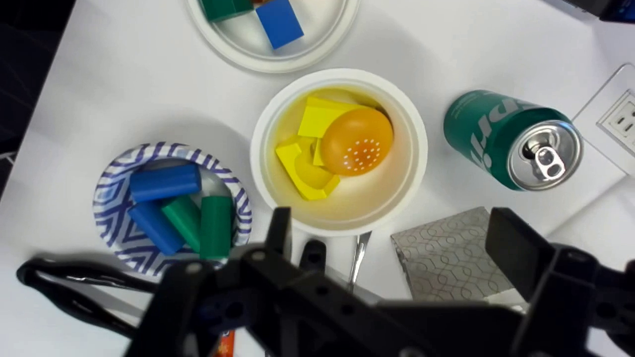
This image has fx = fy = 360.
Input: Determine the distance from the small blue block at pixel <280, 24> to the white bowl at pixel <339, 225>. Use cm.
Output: Around 17.8cm.
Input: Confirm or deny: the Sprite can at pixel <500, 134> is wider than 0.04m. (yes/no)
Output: yes
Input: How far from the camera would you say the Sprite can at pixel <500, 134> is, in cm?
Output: Around 26.0cm.
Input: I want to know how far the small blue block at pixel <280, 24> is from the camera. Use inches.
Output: Its depth is about 10.7in.
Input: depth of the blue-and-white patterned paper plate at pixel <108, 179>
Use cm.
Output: Close to 32.8cm.
